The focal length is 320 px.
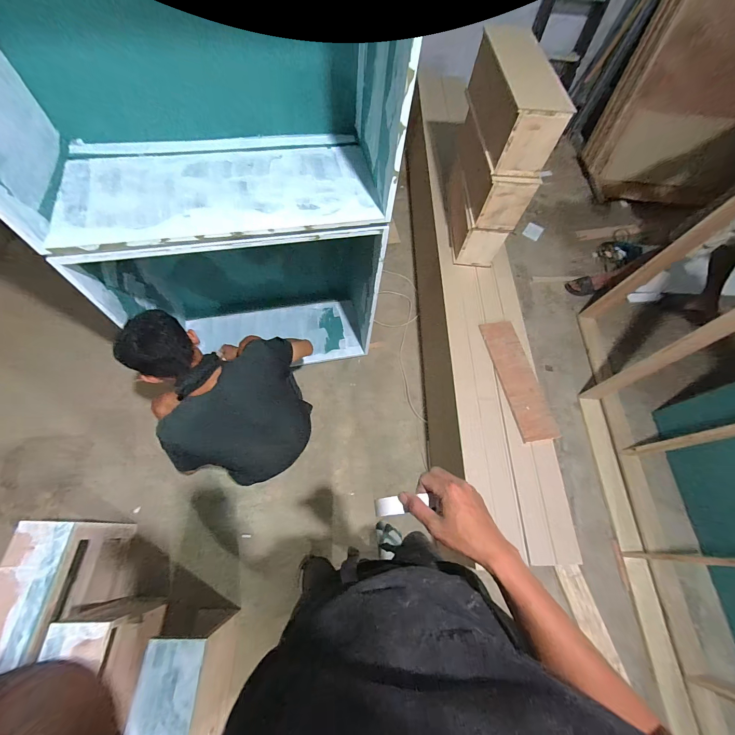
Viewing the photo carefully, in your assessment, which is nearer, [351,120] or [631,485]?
[351,120]

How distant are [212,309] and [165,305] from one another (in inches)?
8.75

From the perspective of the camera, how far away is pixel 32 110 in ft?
2.714

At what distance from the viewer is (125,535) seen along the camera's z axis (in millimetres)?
1351

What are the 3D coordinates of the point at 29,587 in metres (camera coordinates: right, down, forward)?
(-1.005, 0.656, 0.960)

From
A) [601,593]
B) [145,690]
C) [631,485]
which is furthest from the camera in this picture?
[631,485]

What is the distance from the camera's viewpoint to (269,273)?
1789 millimetres

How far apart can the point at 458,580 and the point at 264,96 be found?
1427 millimetres

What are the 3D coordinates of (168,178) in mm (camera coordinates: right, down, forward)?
(-589, -562, 958)

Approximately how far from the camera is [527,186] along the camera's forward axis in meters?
1.211

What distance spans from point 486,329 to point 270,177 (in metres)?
1.003

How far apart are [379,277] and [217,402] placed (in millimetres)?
736

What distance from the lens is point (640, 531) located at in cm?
147.1

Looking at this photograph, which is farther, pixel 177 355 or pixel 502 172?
pixel 502 172

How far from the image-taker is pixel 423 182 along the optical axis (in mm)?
2439

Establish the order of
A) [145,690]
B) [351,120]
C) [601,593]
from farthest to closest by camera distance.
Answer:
[601,593], [351,120], [145,690]

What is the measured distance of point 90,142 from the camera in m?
0.983

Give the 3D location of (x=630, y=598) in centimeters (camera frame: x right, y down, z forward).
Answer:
(110.5, 96.8, 135.3)

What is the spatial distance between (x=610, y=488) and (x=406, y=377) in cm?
112.5

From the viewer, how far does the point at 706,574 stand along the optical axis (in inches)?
52.68

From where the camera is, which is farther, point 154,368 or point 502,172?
point 502,172

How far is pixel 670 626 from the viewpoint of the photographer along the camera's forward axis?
1.334 m

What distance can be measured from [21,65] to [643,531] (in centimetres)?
269.3
